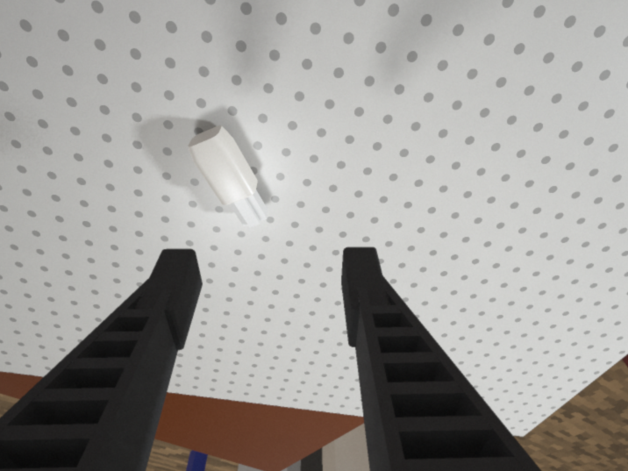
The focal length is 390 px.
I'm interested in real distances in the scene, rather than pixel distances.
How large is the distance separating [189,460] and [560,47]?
2805 millimetres

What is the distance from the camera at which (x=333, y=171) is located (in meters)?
0.170

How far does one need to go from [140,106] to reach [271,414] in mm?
243

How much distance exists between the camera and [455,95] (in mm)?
150

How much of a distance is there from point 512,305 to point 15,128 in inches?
10.16

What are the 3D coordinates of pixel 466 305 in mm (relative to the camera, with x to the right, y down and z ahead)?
(88, 40, 224)

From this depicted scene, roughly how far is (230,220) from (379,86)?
0.295ft

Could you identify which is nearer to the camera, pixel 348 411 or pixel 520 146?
pixel 520 146

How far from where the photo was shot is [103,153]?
0.537 feet

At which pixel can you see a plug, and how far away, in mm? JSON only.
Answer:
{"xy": [228, 174], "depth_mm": 155}

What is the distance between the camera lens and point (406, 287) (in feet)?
0.704

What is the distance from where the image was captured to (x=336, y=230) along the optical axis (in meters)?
0.190

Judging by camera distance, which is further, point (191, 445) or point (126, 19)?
point (191, 445)

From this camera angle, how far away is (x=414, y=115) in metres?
0.154

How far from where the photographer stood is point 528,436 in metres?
2.361

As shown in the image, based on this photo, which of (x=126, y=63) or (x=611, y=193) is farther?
(x=611, y=193)

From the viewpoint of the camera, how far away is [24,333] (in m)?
0.237

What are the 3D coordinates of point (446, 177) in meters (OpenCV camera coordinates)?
(0.058, -0.026, 0.172)
